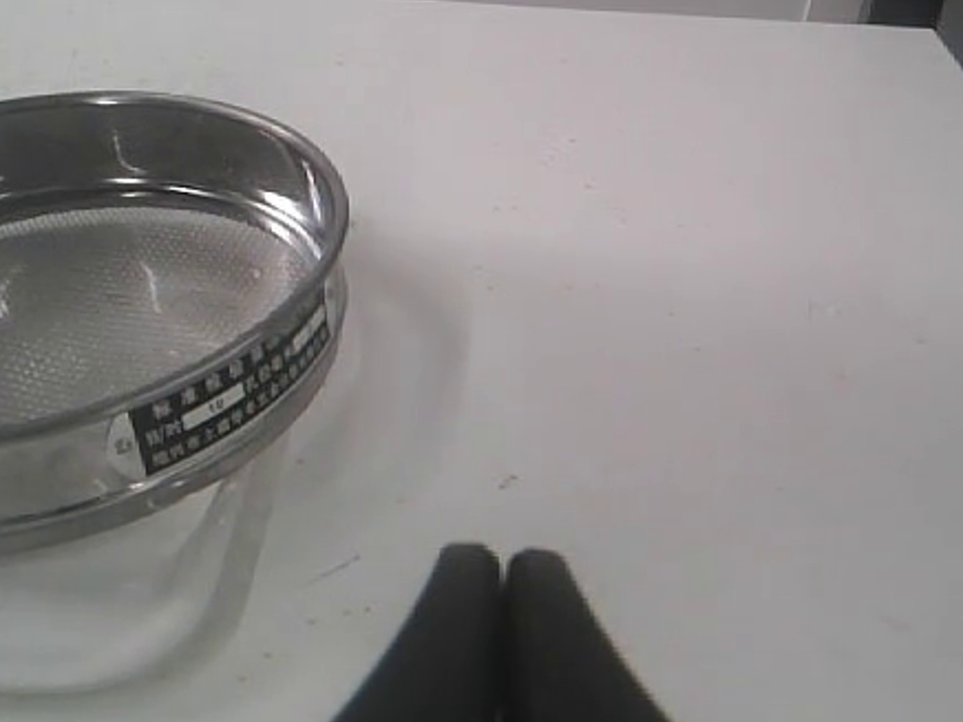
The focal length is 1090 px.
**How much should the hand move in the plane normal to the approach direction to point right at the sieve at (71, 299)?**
left: 15.7cm, then down: 5.7cm

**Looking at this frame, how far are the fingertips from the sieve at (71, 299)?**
~33.5cm

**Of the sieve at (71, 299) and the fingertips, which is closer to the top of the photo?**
the sieve at (71, 299)

